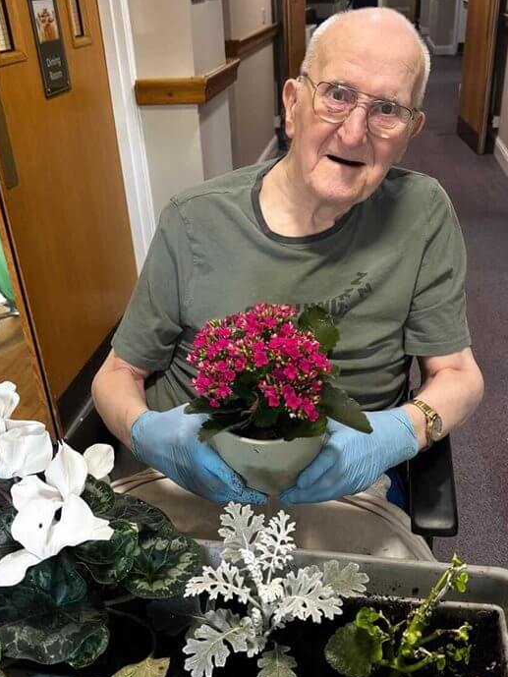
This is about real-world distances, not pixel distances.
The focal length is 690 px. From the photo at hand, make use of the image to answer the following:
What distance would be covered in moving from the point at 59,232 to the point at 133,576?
1.90 metres

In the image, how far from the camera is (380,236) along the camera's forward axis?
3.72 ft

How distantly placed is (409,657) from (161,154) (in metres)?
2.56

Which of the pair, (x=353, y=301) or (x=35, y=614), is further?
(x=353, y=301)

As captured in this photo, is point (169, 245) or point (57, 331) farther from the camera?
point (57, 331)

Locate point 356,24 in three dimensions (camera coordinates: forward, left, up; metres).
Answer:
(1.00, -0.14, 0.44)

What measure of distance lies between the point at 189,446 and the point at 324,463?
179 millimetres

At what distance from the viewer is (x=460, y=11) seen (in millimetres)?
11725

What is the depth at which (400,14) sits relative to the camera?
1.08m

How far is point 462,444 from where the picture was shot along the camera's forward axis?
88.0 inches

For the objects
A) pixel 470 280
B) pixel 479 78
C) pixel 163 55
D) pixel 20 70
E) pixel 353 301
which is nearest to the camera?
pixel 353 301

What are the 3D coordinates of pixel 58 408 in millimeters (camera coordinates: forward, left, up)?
(2318, 663, -237)

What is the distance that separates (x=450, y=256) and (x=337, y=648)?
743 mm

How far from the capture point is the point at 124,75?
8.99ft

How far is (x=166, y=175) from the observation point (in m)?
2.90

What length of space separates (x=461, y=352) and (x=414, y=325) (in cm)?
9

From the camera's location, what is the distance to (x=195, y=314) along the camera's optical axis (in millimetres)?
1142

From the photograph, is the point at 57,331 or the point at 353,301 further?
the point at 57,331

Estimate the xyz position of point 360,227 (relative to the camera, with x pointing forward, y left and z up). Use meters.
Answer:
(1.13, -0.17, 0.18)

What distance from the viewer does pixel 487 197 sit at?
4.62 m

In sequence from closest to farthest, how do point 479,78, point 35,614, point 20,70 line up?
point 35,614, point 20,70, point 479,78

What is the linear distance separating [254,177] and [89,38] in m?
1.67

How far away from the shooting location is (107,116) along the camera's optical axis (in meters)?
2.71
